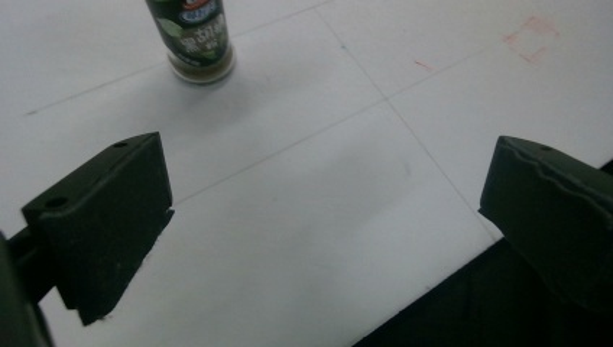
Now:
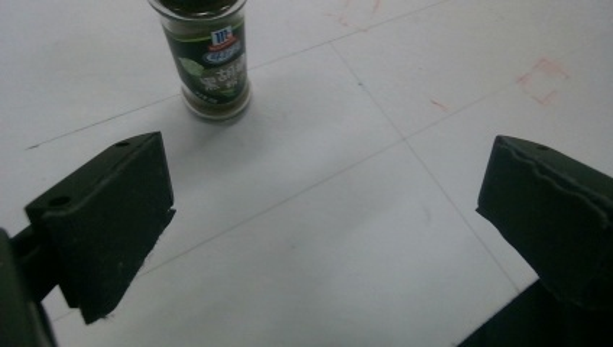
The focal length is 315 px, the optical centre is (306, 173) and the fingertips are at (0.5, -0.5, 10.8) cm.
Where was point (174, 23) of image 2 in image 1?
out of view
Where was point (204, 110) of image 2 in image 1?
[189, 74]
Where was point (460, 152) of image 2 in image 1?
[443, 110]
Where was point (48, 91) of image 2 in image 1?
[43, 62]
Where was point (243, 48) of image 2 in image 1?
[220, 9]
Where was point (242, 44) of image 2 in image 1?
[218, 4]
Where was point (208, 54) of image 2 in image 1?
[184, 12]
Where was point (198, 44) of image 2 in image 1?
[173, 3]
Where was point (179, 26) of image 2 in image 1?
out of view
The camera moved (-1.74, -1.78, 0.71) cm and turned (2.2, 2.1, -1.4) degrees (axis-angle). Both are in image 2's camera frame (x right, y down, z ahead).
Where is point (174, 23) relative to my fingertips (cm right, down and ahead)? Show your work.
Match in image 1: out of view, so can't triangulate
Depth ≈ 12.9 cm
Right of the camera = (x − centre x) × depth / focal length = (174 − 306) × 12.9 / 315 = -5.4 cm
Down from the camera = (y − centre y) × depth / focal length = (23 − 173) × 12.9 / 315 = -6.1 cm
Offset = (right, down, depth) − fingertips = (-5.4, -6.1, 12.9) − (0.5, -0.5, 10.8) = (-5.9, -5.6, 2.1) cm
Would the fingertips close on that exact spot? no
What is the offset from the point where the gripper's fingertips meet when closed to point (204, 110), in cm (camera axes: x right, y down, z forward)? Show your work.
Match in image 1: (189, 74)
Lens distortion: small
With the camera's turn undone = (189, 74) rotated by (-2.2, -2.1, 1.4) degrees = (179, 83)
Disparity in y = 83 − 110 = -27 px
Pixels from centre = 83 − 173 = -90 px
Depth = (focal length × move down − pixels from centre × move ahead) / disparity = (315 × (-1.78) − (-90) × 0.71) / (-27) = (-560.7 − (-63.9)) / (-27) = -496.8 / (-27) = 18.4 cm
Right of the camera = (x − centre x) × depth / focal length = (204 − 306) × 18.4 / 315 = -6.0 cm
Down from the camera = (y − centre y) × depth / focal length = (110 − 173) × 18.4 / 315 = -3.7 cm
Offset = (right, down, depth) − fingertips = (-6.0, -3.7, 18.4) − (0.5, -0.5, 10.8) = (-6.5, -3.2, 7.6) cm
Would the fingertips close on that exact spot? no
